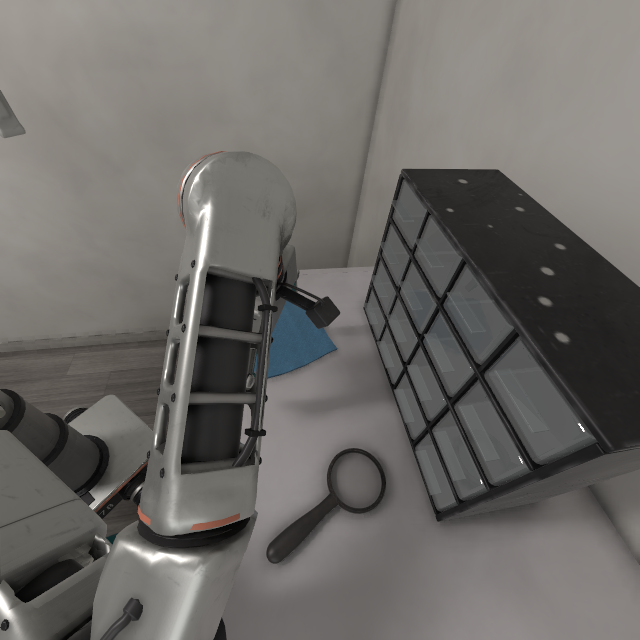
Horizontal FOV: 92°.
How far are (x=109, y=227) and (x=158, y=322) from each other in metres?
0.644

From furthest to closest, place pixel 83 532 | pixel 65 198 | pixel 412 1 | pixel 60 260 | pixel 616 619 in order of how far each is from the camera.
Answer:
1. pixel 60 260
2. pixel 65 198
3. pixel 412 1
4. pixel 616 619
5. pixel 83 532

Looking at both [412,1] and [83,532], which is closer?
[83,532]

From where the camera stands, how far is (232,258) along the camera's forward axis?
210 mm

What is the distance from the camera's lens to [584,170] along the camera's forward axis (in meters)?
0.437

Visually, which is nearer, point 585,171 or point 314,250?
point 585,171

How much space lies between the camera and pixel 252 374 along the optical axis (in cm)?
38.7

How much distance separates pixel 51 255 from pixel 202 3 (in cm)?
119.0

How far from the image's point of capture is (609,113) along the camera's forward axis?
0.401 meters

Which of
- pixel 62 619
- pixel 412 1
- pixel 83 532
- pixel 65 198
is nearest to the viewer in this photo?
pixel 62 619

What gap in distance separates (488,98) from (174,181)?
1121 mm

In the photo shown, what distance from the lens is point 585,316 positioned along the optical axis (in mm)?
268

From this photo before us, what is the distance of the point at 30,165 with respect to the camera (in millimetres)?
1108

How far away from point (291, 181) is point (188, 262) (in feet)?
4.025

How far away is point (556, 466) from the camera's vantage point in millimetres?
231

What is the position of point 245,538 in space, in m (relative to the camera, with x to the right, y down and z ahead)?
(-0.049, 0.144, 0.201)

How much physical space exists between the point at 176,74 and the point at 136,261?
0.829 metres

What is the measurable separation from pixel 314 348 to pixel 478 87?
0.633m

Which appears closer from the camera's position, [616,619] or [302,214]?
[616,619]

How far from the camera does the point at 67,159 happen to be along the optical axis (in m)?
1.113

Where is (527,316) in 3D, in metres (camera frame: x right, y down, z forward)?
(0.178, -0.003, 0.262)

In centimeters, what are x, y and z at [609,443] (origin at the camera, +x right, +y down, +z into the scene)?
(18.4, 7.8, 19.4)

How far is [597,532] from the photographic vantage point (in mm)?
424
